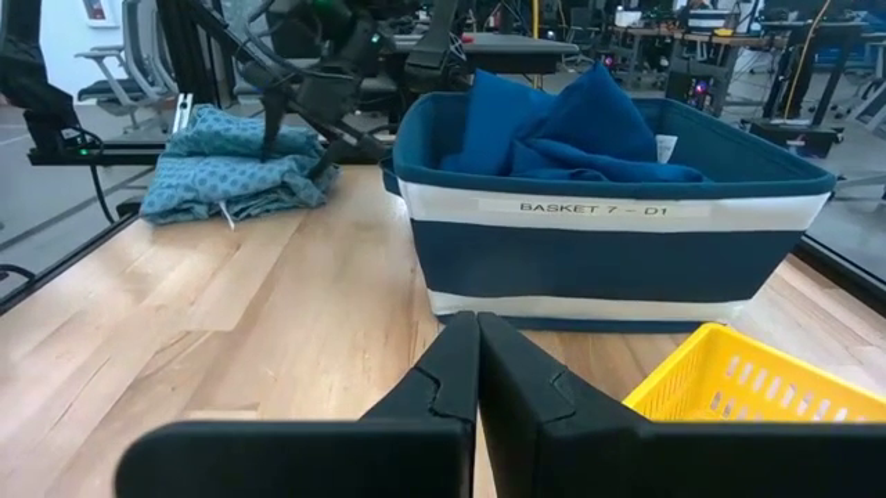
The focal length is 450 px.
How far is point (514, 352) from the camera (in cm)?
8.2
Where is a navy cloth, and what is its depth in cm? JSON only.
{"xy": [573, 136], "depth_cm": 38.0}
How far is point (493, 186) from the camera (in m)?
0.26
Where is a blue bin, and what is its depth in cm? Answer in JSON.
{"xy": [586, 256], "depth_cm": 29.4}
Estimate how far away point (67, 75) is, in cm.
330.1
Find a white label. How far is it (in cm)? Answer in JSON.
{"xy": [666, 140], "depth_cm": 47.1}
